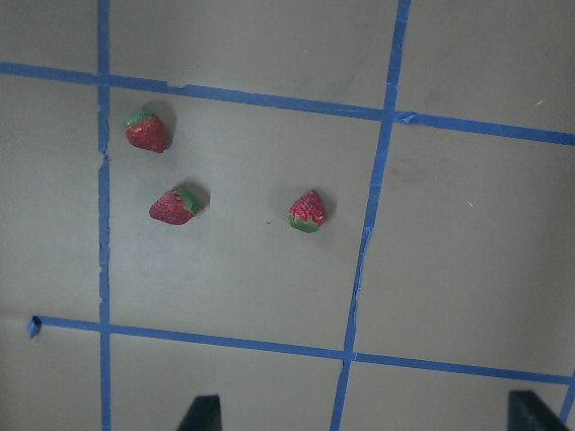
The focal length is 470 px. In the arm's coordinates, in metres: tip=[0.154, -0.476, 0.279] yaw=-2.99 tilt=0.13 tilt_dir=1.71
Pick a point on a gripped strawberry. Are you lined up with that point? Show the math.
Gripped strawberry: at (307, 210)
Going straight down, the gripper lands at: (341, 226)
Gap right in the picture ≈ -0.030 m
Gap up in the picture ≈ 0.022 m
Picture right, in the arm's axes = (cos(yaw), sin(yaw)) = (cos(-2.99), sin(-2.99)) = (-0.989, -0.151)
Picture up, in the arm's axes = (-sin(yaw), cos(yaw)) = (0.151, -0.989)
Move = gap right × picture right + gap up × picture up = -0.030 × (-0.989, -0.151) + 0.022 × (0.151, -0.989) = (0.033, -0.017) m
Goal = tip + move = (0.154, -0.476) + (0.033, -0.017) = (0.187, -0.493) m
Length of the move = √(0.033² + (-0.017)²) = 0.037 m
Lined up (within 0.02 m)? 0.037 ≥ 0.02, so no
